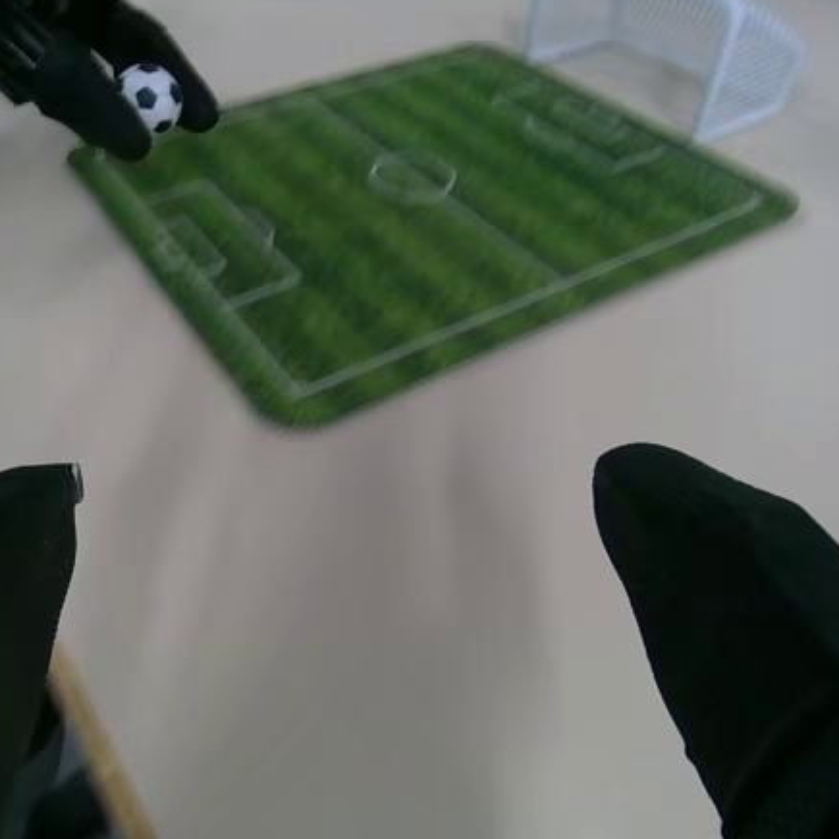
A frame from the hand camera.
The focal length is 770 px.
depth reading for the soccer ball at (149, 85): 24.8 cm.
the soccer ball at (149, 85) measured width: 2.2 cm.
